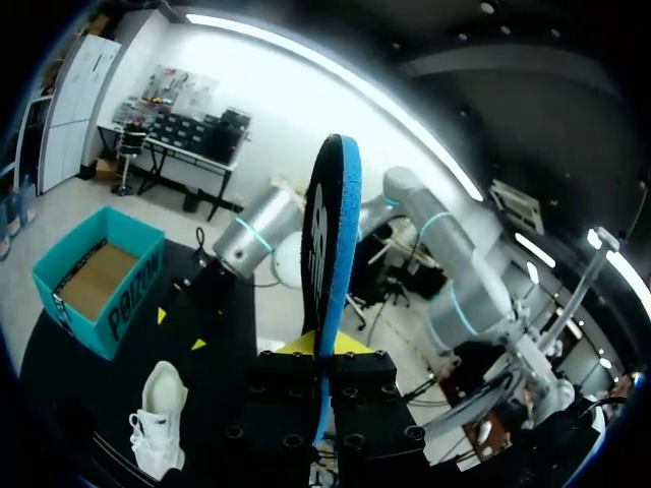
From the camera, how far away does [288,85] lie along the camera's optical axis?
85.45 inches

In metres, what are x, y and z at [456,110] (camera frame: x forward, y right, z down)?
(2.456, 2.098, -2.253)

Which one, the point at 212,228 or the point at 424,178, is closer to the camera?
the point at 212,228

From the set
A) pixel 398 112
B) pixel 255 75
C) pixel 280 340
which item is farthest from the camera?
pixel 398 112

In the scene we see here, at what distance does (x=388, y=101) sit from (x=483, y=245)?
415.7 centimetres

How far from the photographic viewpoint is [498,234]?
4355 millimetres

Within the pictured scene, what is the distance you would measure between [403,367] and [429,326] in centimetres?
207.8

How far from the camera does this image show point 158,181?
2330 millimetres

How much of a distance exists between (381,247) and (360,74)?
84.60 inches

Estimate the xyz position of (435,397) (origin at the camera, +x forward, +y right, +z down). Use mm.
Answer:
(1773, 1237, 1667)

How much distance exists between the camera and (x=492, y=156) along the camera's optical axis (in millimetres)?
2928

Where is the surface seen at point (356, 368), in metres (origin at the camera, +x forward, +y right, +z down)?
(0.074, 0.012, 0.046)

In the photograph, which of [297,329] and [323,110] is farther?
[323,110]

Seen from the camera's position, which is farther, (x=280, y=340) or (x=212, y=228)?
(x=212, y=228)

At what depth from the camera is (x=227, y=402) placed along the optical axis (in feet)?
1.270

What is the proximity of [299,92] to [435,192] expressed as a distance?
2942mm

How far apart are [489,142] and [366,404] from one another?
4.486 meters

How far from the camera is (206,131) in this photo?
1.953 m

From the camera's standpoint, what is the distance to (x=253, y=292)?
80.0cm

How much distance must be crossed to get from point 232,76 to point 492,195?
4.448 metres

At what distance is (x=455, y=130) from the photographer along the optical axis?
269.3cm

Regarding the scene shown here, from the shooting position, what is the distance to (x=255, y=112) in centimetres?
226.0

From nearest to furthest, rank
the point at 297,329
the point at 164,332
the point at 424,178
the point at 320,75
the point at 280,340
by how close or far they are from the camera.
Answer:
the point at 164,332 < the point at 280,340 < the point at 297,329 < the point at 320,75 < the point at 424,178
